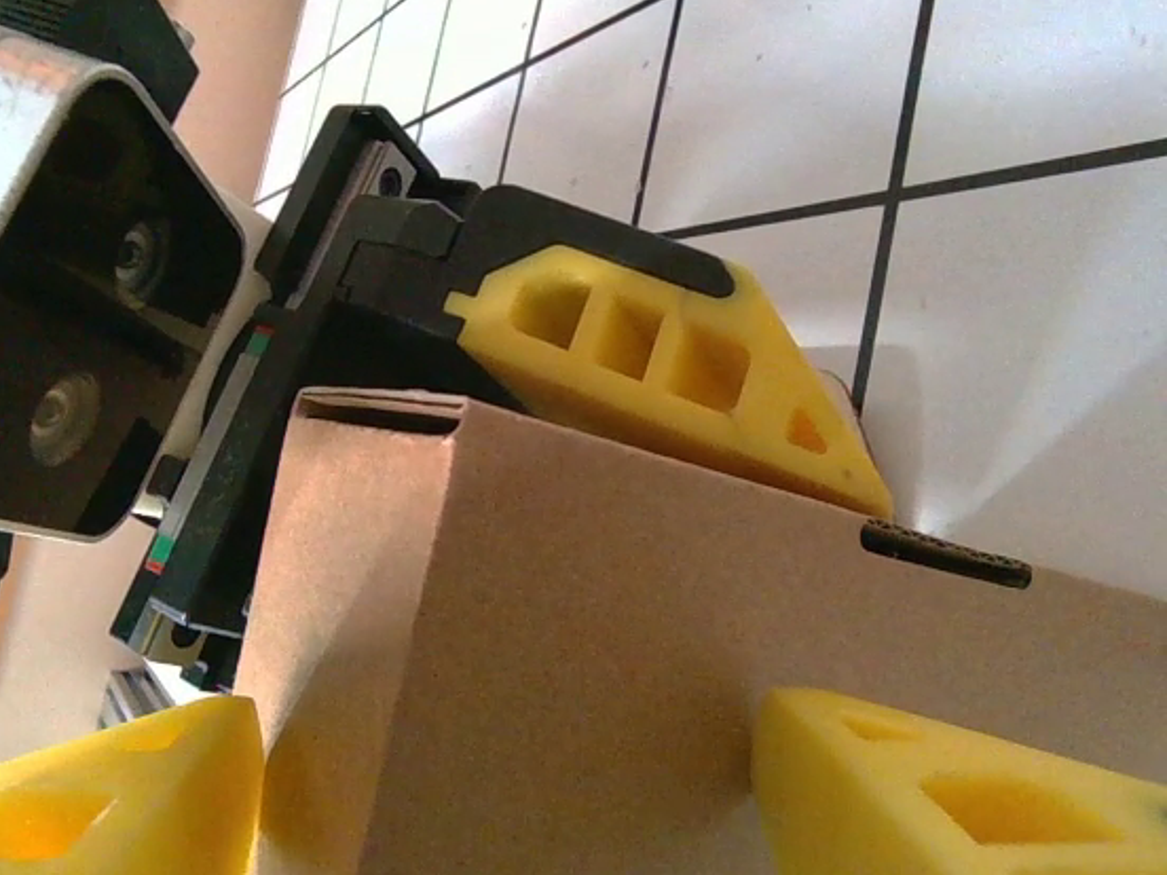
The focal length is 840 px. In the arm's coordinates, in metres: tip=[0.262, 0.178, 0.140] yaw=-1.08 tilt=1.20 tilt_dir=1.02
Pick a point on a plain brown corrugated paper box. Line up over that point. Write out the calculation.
Plain brown corrugated paper box: at (521, 630)
Going straight down, the gripper lands at: (1039, 774)
Offset right in the picture ~ 0.017 m, ignoring height (the point only appears left of the landing spot because of the viewpoint)
Offset up in the picture ~ 0.007 m
Picture right, in the arm's axes = (cos(yaw), sin(yaw)) = (cos(-1.08), sin(-1.08)) = (0.471, -0.882)
Picture up, in the arm's axes = (-sin(yaw), cos(yaw)) = (0.882, 0.471)
Move = offset right * picture right + offset up * picture up = 0.017 * (0.471, -0.882) + 0.007 * (0.882, 0.471) = (0.014, -0.012) m
Goal = tip + move = (0.262, 0.178) + (0.014, -0.012) = (0.276, 0.166) m
Length of the move = sqrt(0.014**2 + (-0.012)**2) = 0.018 m
Lined up to begin with (within 0.02 m)? 0.018 < 0.02, so yes
